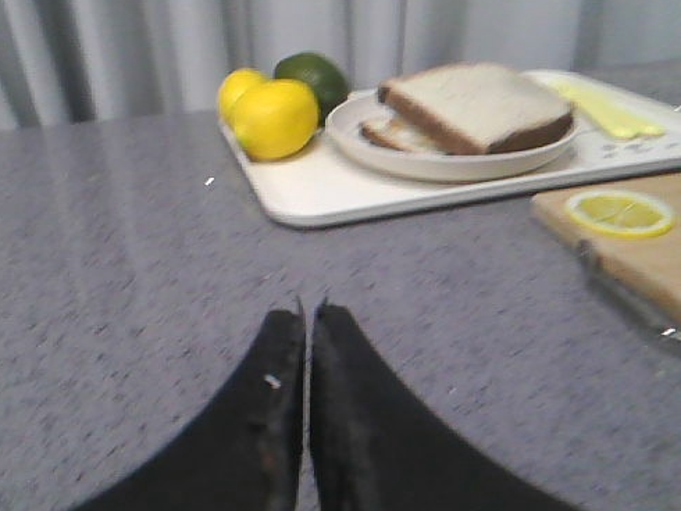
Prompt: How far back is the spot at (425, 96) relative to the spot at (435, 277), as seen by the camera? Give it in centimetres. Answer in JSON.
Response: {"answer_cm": 12.9}

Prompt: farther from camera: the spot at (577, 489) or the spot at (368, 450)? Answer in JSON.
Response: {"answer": "spot at (577, 489)"}

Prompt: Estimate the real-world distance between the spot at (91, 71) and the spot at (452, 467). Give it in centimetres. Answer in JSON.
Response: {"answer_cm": 68.7}

